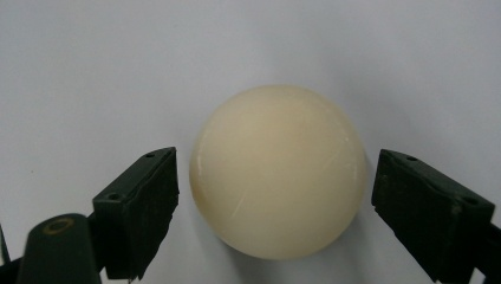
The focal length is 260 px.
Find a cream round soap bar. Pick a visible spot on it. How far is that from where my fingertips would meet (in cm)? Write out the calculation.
Where the fingertips would meet: pixel (270, 156), depth ≈ 11.2 cm
Cream round soap bar: pixel (277, 163), depth ≈ 9.4 cm
Forward = object depth - fingertip depth = 9.4 - 11.2 = -1.8 cm
Right of the fingertips ≈ 0.1 cm
Down from the fingertips ≈ 0.2 cm
Straight-line distance = sqrt(forward^2 + right^2 + down^2) = sqrt((-1.8)^2 + 0.1^2 + 0.2^2) = 1.8 cm
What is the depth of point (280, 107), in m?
0.10
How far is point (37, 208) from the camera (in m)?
0.13
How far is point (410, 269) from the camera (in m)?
0.11
